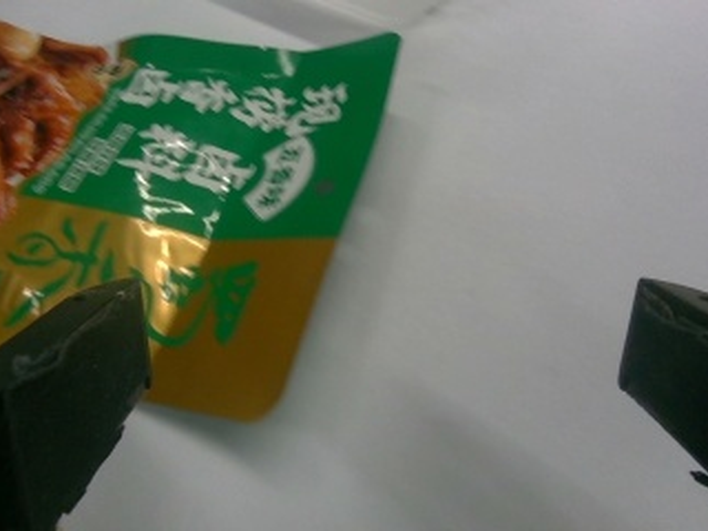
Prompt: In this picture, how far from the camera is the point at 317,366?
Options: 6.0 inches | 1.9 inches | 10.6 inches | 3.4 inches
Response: 6.0 inches

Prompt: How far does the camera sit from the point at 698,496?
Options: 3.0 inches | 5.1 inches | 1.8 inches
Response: 5.1 inches

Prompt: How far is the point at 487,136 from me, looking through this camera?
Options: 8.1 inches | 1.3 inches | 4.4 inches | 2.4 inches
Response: 8.1 inches

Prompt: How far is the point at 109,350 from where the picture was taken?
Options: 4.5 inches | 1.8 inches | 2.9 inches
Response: 2.9 inches

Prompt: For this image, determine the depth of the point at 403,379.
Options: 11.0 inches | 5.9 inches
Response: 5.9 inches

